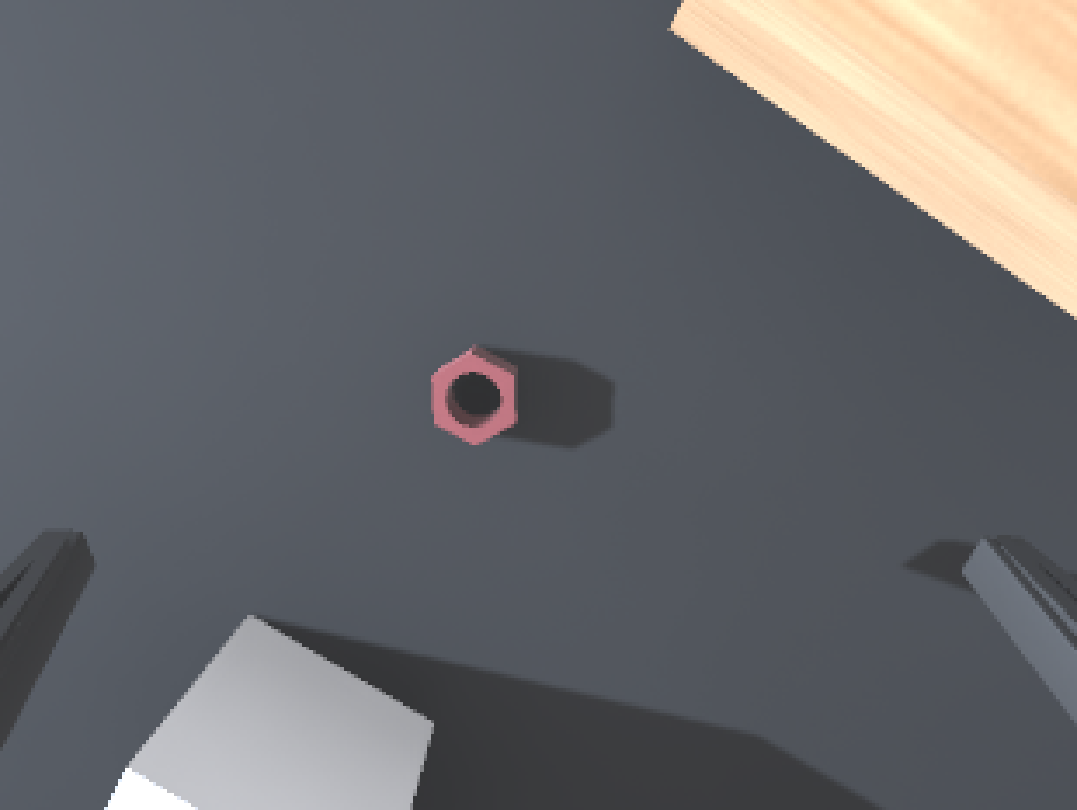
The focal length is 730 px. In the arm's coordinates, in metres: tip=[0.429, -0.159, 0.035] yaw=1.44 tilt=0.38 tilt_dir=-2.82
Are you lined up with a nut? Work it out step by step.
Nut: at (456, 411)
Going straight down, the gripper lands at: (543, 444)
Error right in the picture ≈ -0.014 m
Error up in the picture ≈ 0.005 m
Picture right, in the arm's axes = (cos(yaw), sin(yaw)) = (cos(1.44), sin(1.44)) = (0.130, 0.991)
Picture up, in the arm's axes = (-sin(yaw), cos(yaw)) = (-0.991, 0.130)
Move = error right × picture right + error up × picture up = -0.014 × (0.130, 0.991) + 0.005 × (-0.991, 0.130) = (-0.007, -0.013) m
Goal = tip + move = (0.429, -0.159) + (-0.007, -0.013) = (0.422, -0.172) m
Length of the move = √((-0.007)² + (-0.013)²) = 0.015 m
Lined up (within 0.02 m)? 0.015 < 0.02, so yes
